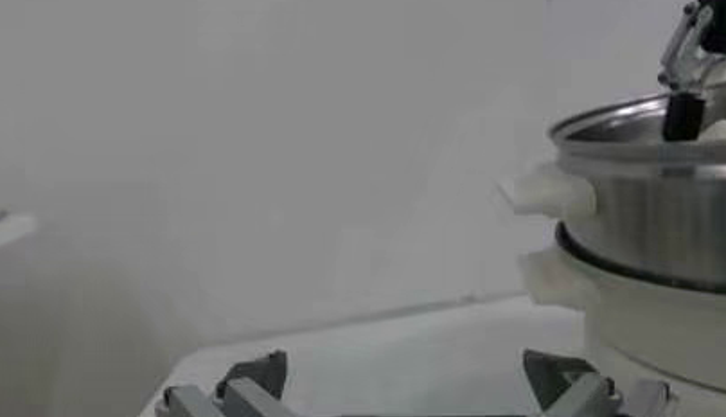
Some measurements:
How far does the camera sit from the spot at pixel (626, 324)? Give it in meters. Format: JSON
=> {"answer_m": 0.331}
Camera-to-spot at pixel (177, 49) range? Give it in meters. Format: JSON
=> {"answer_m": 0.667}
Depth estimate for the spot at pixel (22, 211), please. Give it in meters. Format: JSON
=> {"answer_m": 0.715}
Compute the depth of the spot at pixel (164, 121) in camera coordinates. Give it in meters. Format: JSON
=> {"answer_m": 0.684}
